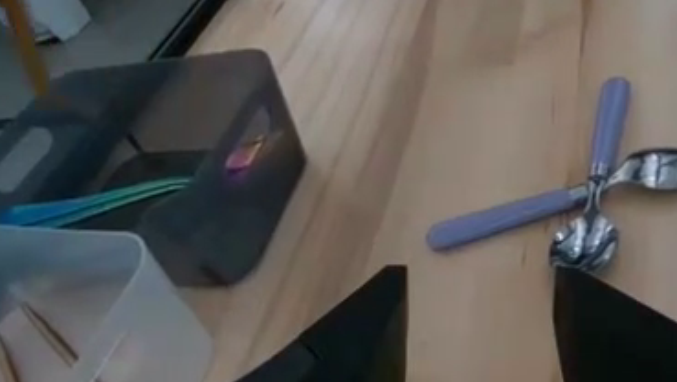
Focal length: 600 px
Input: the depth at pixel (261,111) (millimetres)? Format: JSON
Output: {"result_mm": 374}
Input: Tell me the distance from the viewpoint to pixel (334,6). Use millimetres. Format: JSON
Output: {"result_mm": 582}
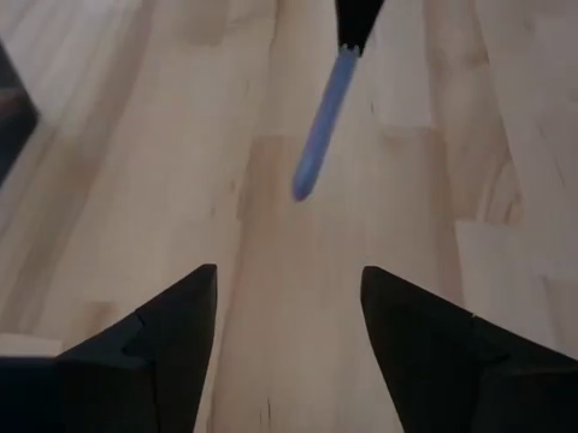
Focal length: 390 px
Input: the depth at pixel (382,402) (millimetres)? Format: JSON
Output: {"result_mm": 208}
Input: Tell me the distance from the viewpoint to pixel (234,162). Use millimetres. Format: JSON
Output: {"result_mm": 283}
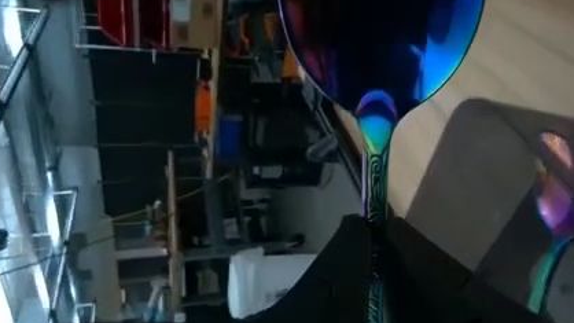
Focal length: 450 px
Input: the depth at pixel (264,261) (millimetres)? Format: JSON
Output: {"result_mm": 3141}
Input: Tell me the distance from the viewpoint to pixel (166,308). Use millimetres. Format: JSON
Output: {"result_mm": 3791}
